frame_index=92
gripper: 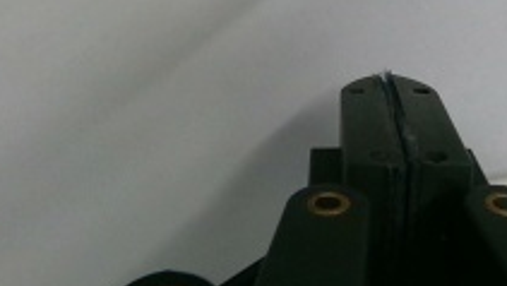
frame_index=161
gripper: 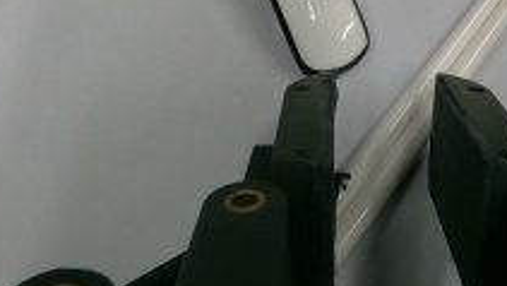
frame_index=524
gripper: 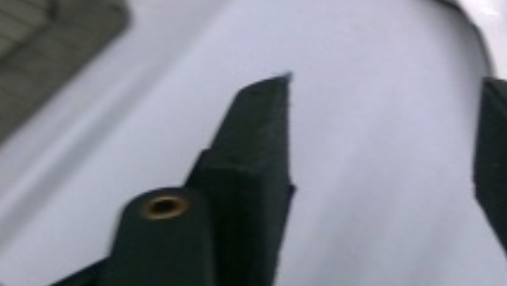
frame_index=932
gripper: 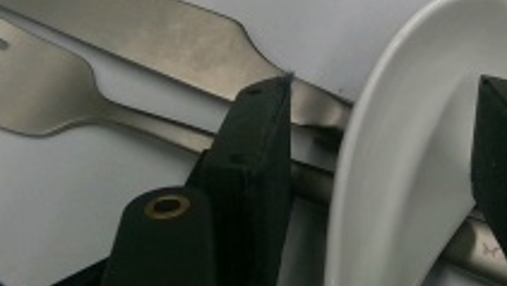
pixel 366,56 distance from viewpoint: 0.131 m.
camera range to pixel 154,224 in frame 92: 0.116 m.
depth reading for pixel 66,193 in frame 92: 0.120 m.
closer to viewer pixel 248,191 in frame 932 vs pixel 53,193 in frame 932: Pixel 248,191 in frame 932.
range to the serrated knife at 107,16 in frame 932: 0.139 m.
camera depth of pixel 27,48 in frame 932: 0.139 m.
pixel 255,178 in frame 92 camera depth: 0.116 m.
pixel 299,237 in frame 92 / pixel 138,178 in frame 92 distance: 0.061 m.
